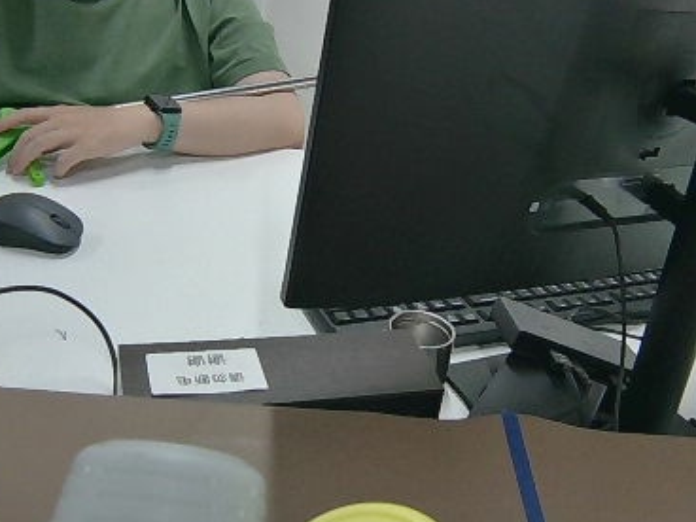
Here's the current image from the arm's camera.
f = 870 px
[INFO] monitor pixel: 611,52
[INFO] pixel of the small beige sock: not found
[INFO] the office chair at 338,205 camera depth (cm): not visible
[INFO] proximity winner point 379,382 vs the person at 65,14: point 379,382
